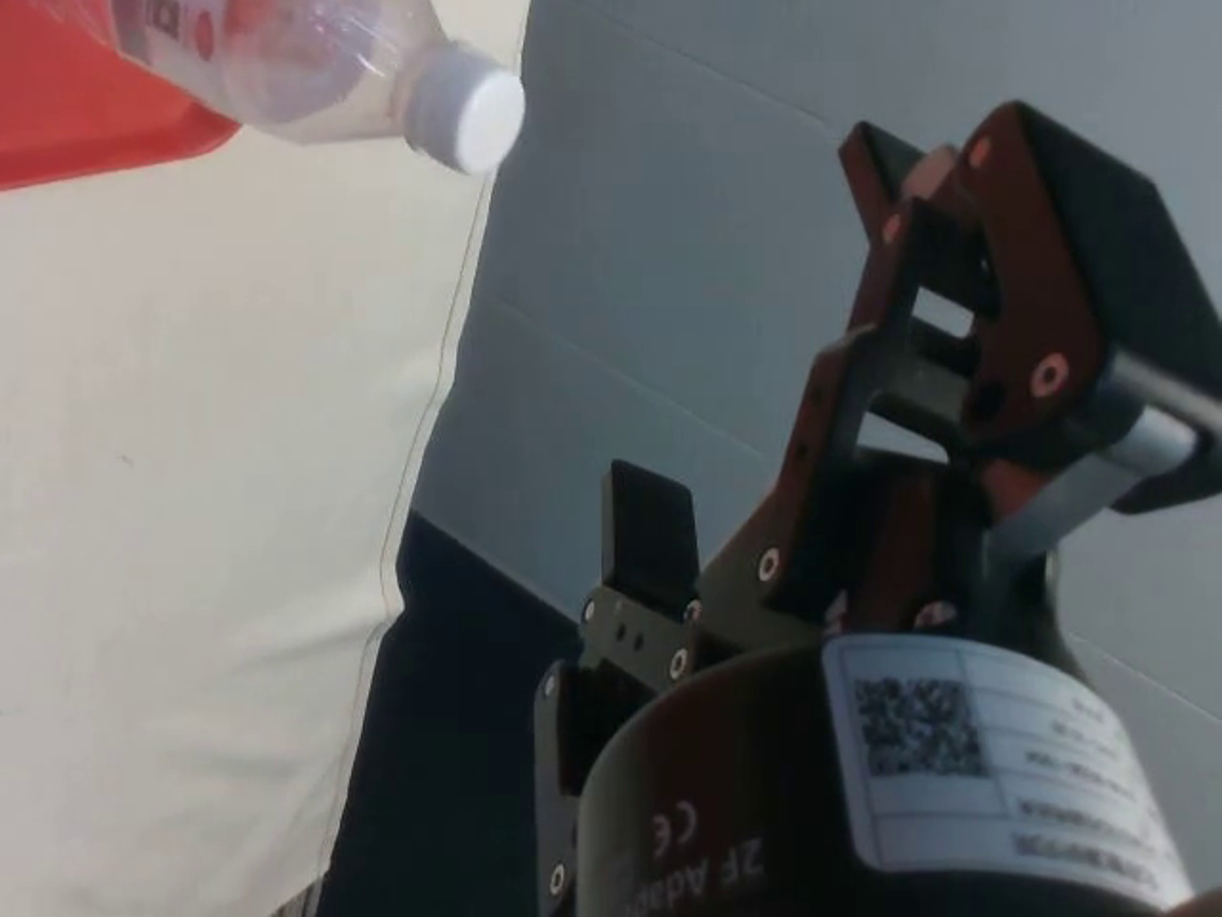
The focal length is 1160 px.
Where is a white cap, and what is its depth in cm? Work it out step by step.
Pixel: (468, 104)
Opposite edges: (440, 161), (492, 59)
Size in the image = √((492 − 440)² + (161 − 59)²) = 114 px
True size ≈ 3.1 cm
Depth = focal length × true size ÷ size in the image = 1160 × 3.1 ÷ 114 = 31.5 cm
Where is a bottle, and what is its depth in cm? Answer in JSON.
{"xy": [312, 71], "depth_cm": 32.1}
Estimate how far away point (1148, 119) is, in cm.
114.0
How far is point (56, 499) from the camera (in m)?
0.60
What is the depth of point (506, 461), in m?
1.70
